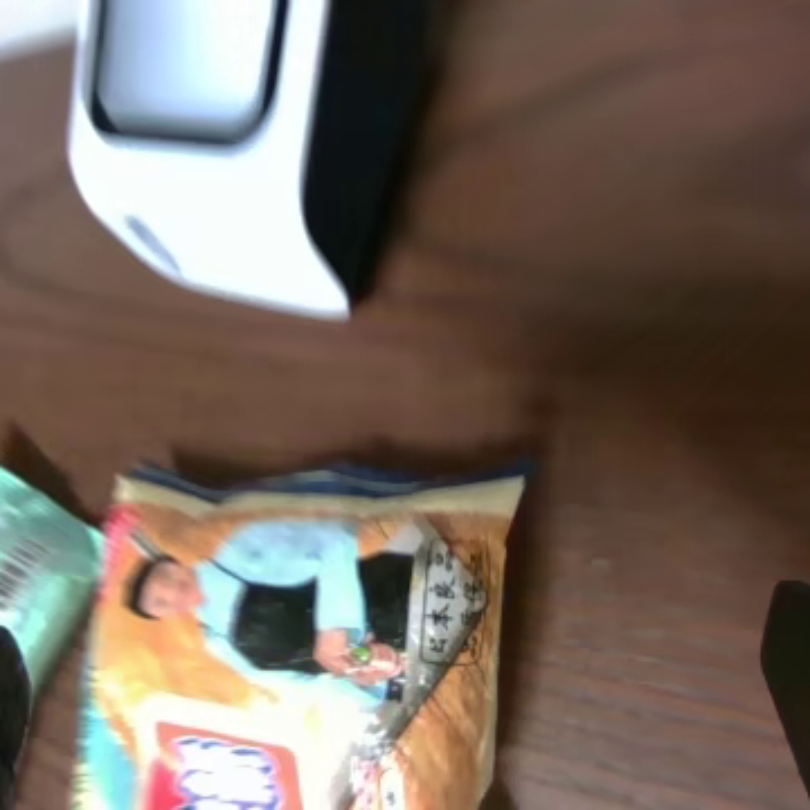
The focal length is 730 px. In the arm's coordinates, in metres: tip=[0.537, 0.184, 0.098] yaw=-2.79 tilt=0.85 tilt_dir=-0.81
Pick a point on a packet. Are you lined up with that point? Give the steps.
Packet: pixel (298, 619)
Where the gripper would land if lowered vertically: (540, 663)
Error right in the picture: about -0.045 m
Error up in the picture: about 0.010 m
Picture right, in the arm's axes = (cos(yaw), sin(yaw)) = (cos(-2.79), sin(-2.79)) = (-0.939, -0.344)
Picture up, in the arm's axes = (-sin(yaw), cos(yaw)) = (0.344, -0.939)
Move = error right * picture right + error up * picture up = -0.045 * (-0.939, -0.344) + 0.010 * (0.344, -0.939) = (0.046, 0.006) m
New position = tip + move = (0.537, 0.184) + (0.046, 0.006) = (0.583, 0.190) m
Length of the move = sqrt(0.046^2 + 0.006^2) = 0.046 m
Lined up (within 0.02 m)? 0.046 >= 0.02, so no
